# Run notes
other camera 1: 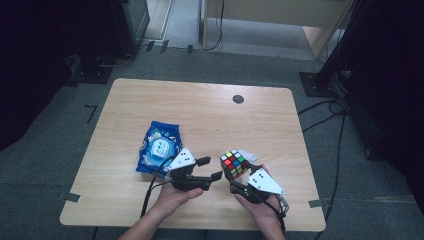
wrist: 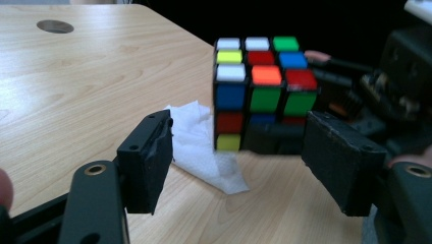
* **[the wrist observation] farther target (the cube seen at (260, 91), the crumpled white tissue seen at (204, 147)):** the crumpled white tissue
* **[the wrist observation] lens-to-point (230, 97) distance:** 12 centimetres
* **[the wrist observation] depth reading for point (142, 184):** 7 centimetres
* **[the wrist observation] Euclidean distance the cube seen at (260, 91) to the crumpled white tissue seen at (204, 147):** 16 centimetres
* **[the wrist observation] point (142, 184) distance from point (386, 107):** 16 centimetres
